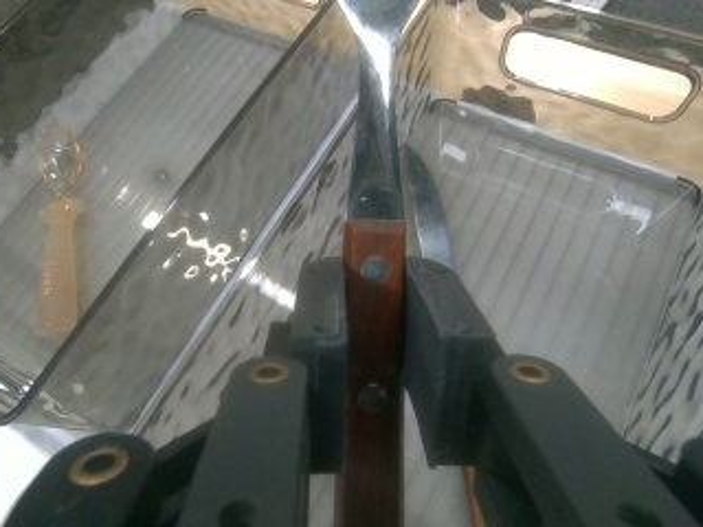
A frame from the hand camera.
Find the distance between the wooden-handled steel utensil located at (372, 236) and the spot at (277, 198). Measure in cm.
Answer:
18.4 cm
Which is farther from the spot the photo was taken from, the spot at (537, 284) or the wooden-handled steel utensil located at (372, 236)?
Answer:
the spot at (537, 284)
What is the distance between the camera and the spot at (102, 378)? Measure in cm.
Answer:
18.7 cm
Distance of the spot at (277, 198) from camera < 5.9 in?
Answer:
no
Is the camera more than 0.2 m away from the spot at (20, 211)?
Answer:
yes
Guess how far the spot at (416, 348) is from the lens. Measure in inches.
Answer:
3.2 in
